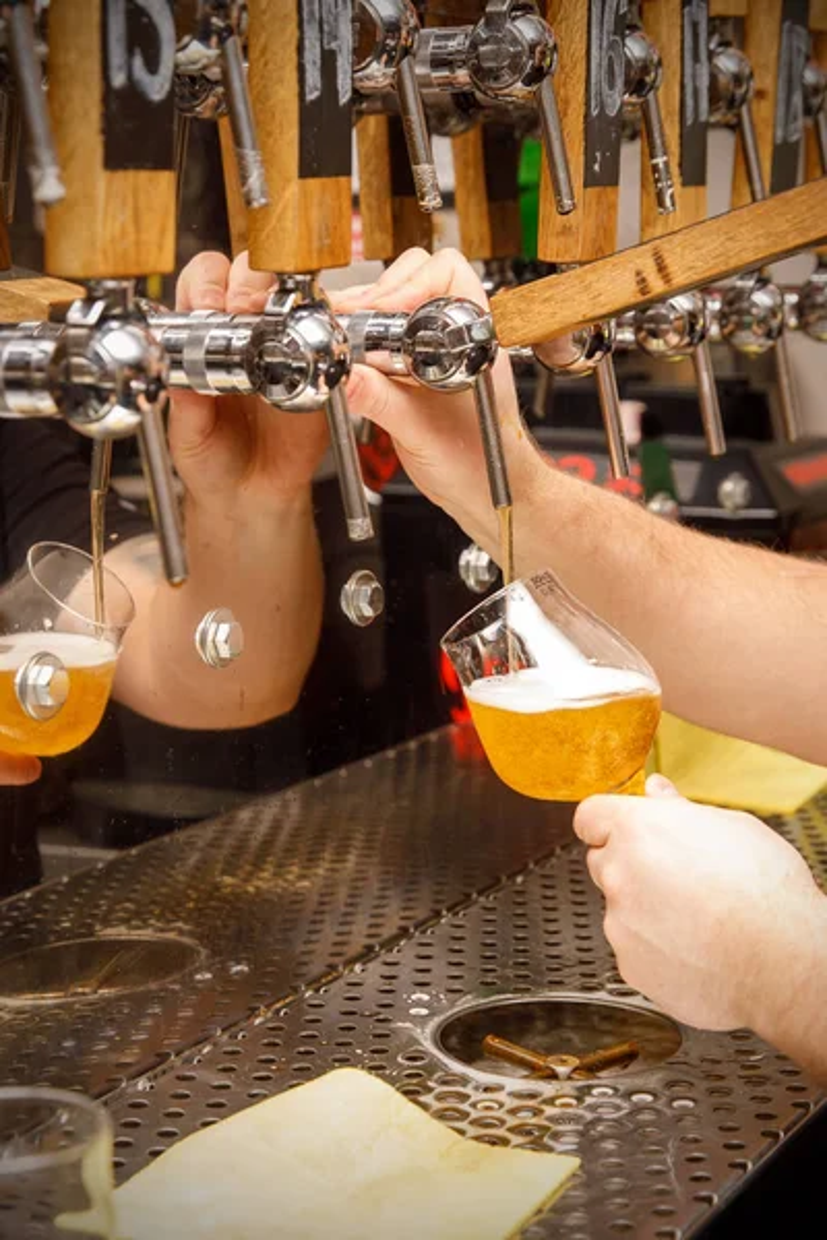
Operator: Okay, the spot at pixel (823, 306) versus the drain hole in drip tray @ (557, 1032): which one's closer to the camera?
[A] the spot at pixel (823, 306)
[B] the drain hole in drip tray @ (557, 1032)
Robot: B
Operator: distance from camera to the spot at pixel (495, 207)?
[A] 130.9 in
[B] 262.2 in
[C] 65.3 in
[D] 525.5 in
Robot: C
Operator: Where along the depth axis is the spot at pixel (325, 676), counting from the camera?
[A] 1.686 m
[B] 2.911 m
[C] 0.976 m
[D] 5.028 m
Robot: A
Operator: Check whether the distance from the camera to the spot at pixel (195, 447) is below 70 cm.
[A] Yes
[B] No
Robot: B
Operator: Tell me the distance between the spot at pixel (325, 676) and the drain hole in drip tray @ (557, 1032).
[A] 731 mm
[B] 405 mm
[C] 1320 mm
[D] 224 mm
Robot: B
